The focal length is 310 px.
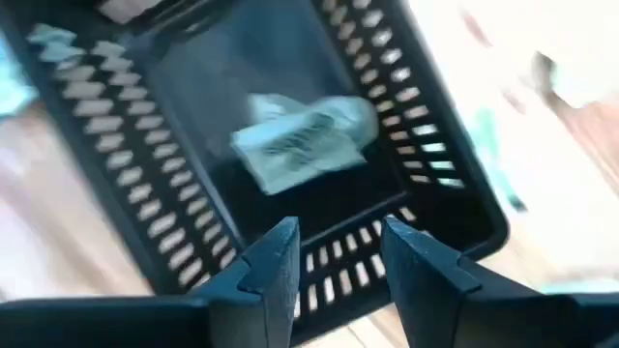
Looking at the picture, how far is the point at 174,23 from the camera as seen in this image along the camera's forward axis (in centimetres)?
14.6

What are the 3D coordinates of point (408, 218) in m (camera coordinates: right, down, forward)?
(0.046, 0.021, 0.153)

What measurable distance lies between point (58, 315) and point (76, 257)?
15.6 centimetres

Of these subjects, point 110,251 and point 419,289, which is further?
point 110,251

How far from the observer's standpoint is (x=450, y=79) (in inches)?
5.77

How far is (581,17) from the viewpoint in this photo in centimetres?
14.2

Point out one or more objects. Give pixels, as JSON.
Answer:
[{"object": "black tray", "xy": [440, 174]}]

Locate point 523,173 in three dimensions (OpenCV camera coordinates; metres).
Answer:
(0.101, -0.001, 0.151)

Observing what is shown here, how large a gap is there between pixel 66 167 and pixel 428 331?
0.572ft

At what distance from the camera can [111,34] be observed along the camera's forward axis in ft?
0.48

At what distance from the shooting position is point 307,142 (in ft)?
0.50

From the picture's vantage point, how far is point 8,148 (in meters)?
0.15

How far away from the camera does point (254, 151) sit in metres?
0.15

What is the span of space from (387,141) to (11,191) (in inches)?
7.39

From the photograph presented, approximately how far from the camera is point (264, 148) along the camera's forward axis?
0.15 meters

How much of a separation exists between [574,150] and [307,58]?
0.443 ft

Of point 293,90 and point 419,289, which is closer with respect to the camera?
point 419,289
